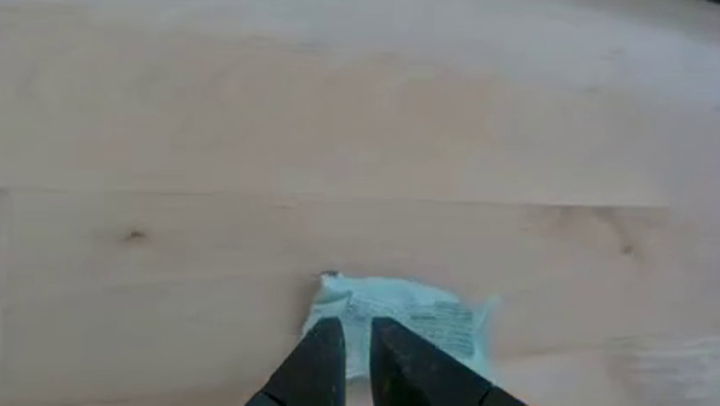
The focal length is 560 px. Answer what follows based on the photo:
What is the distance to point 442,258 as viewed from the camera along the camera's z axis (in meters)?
0.160

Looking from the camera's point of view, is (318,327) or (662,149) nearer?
(318,327)

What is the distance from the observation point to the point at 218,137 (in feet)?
0.464

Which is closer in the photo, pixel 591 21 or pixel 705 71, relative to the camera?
pixel 591 21

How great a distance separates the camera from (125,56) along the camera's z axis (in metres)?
0.138

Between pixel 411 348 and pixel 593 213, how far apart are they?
0.129 m

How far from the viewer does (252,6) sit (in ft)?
0.537

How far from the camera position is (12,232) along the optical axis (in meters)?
0.110

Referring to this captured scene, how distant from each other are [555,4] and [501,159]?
8.7 cm

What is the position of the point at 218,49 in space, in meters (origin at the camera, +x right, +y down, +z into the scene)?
(-0.039, -0.042, 0.152)

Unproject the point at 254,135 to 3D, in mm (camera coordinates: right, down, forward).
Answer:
(-28, -18, 147)

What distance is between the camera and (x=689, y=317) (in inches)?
7.86

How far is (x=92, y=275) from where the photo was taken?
0.374 ft

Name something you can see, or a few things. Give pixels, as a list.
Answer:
- sachet (425, 322)

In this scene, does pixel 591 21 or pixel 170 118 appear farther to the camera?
pixel 591 21

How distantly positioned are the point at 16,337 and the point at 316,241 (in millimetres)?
72

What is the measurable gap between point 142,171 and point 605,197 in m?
0.155

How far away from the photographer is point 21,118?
120mm
